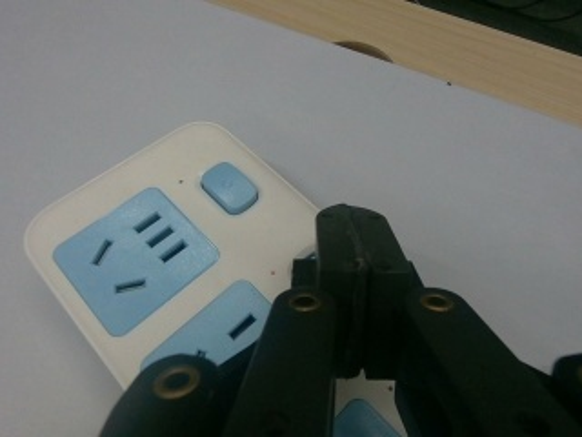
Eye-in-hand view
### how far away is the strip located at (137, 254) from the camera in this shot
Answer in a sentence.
The estimated depth of the strip located at (137, 254) from the camera is 11.2cm.

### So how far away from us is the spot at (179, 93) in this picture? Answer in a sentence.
The camera's distance to the spot at (179, 93) comes out to 18.8cm.

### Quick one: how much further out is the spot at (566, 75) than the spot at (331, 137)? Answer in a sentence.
With the spot at (331, 137) set to zero depth, the spot at (566, 75) sits at 5.1cm.

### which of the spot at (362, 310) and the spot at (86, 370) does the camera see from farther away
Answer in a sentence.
Depth comparison of the spot at (362, 310) and the spot at (86, 370): the farther is the spot at (86, 370).

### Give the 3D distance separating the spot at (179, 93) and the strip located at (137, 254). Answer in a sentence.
A string stretched from the spot at (179, 93) to the strip located at (137, 254) would measure 10.2cm.

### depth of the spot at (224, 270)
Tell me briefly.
The depth of the spot at (224, 270) is 11.0cm.

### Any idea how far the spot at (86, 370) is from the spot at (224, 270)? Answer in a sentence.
The 3D distance between the spot at (86, 370) and the spot at (224, 270) comes to 5.7cm.

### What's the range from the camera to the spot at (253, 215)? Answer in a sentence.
The distance between the lens and the spot at (253, 215) is 11.9cm.

